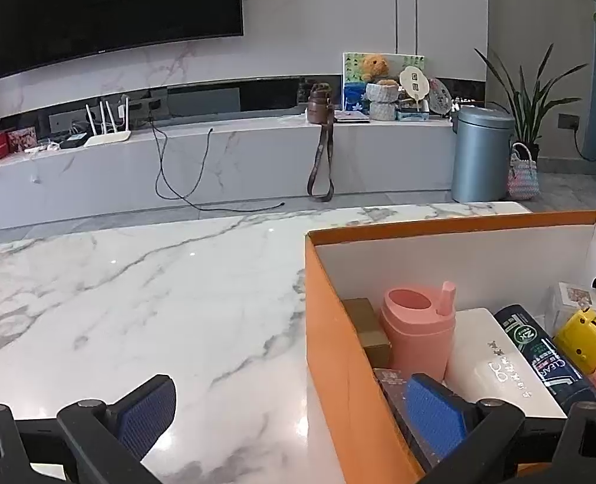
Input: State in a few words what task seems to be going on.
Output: Picking items from or packing a box
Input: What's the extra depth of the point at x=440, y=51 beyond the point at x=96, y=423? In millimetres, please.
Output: around 1842mm
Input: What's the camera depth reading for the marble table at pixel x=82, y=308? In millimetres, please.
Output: around 442mm
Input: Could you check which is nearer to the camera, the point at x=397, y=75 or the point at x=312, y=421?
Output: the point at x=312, y=421
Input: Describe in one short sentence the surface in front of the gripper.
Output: It is a glossy white marble-patterned tabletop with grey veins.
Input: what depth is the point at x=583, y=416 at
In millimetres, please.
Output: around 78mm
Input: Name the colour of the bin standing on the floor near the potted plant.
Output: Greyish blue
